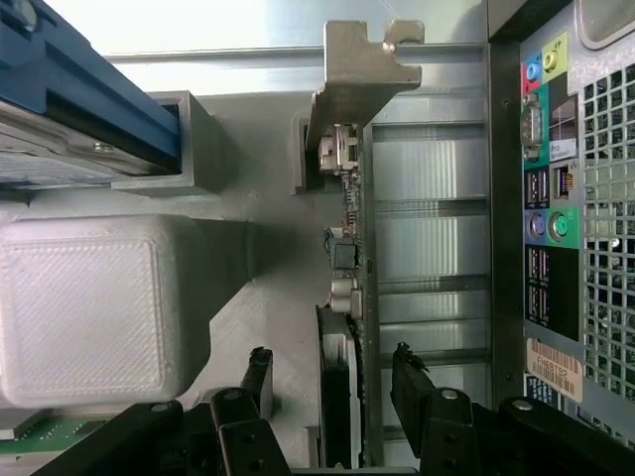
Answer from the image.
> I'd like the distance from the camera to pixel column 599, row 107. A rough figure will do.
14 centimetres.
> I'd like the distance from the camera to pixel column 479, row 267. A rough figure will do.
21 centimetres.
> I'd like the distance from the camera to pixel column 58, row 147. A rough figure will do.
10 centimetres.
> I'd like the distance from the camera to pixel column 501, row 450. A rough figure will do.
9 centimetres.
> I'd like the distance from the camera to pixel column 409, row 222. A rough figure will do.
20 centimetres.
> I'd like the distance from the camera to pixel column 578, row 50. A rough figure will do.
15 centimetres.
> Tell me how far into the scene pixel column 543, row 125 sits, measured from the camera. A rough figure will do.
17 centimetres.
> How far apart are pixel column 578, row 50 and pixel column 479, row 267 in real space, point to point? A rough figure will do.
11 centimetres.
